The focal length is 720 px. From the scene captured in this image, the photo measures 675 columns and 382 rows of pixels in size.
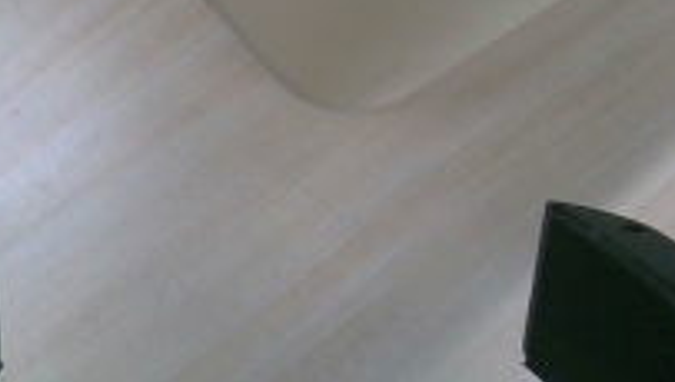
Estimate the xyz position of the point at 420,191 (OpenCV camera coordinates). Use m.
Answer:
(0.019, 0.000, 0.182)

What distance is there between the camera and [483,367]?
0.586 ft

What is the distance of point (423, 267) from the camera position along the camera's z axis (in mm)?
178

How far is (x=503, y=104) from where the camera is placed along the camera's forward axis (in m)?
0.193

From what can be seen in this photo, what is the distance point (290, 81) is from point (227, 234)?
41 millimetres

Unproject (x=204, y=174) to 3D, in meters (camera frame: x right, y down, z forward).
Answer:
(-0.031, -0.004, 0.165)

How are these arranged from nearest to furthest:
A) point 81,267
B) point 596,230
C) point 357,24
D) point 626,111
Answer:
point 596,230 < point 81,267 < point 357,24 < point 626,111

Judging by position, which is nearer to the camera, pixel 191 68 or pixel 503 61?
pixel 191 68

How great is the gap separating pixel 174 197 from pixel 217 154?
1.5 cm

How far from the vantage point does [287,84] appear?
0.576 feet

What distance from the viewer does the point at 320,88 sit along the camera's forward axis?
0.178 metres

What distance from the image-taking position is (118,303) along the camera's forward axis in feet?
0.504

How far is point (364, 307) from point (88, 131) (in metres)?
0.076

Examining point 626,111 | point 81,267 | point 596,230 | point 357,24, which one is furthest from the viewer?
point 626,111

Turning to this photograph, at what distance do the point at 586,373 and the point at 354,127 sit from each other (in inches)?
3.85

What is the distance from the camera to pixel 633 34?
0.209 m

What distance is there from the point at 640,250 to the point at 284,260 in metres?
0.092

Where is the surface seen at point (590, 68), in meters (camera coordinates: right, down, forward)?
(0.063, -0.032, 0.203)

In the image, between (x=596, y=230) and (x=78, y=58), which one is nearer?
(x=596, y=230)

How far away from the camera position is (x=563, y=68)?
20.0 centimetres

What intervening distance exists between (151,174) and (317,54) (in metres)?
0.050

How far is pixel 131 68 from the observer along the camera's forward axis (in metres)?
0.164
